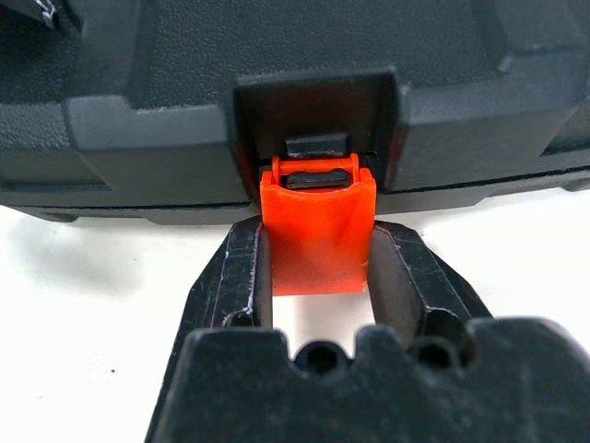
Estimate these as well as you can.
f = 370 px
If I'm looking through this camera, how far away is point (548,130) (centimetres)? Approximately 7.7 cm.
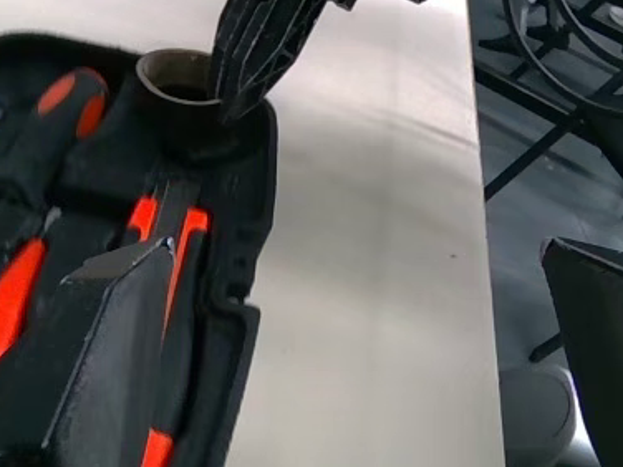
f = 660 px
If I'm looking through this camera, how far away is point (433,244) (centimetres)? Approximately 29.8 cm.
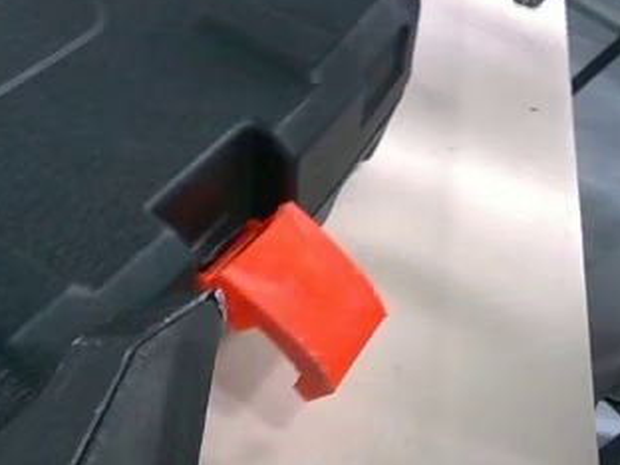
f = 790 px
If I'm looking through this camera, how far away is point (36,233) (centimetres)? Approximately 14.3 cm.
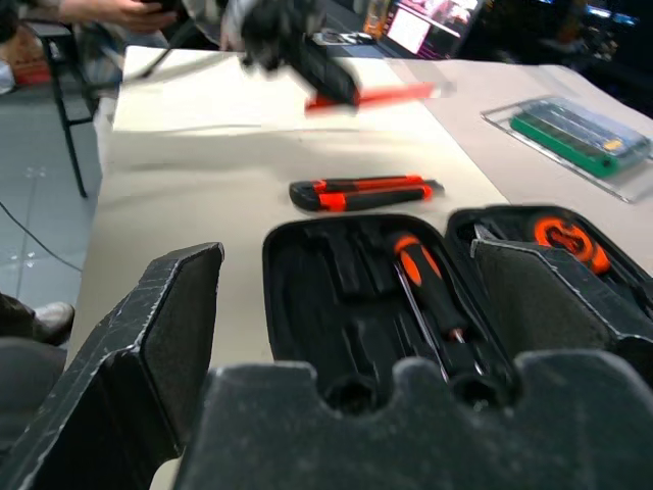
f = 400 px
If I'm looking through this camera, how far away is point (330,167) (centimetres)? Approximately 41.2 cm.
